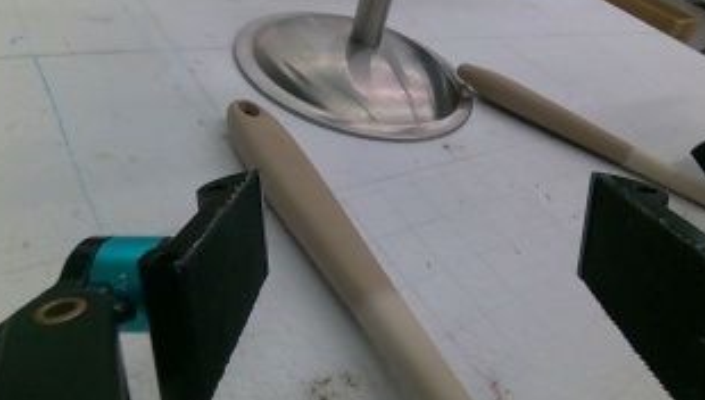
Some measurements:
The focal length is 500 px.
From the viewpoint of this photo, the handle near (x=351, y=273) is 16.4 cm away.
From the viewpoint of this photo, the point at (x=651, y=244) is 7.9 cm away.
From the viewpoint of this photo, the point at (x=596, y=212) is 9.7 cm away.
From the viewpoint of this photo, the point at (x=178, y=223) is 18.2 cm away.
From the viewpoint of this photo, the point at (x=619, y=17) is 59.0 cm away.
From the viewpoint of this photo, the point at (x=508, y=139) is 28.8 cm away.
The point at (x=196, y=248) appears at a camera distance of 7.3 cm.
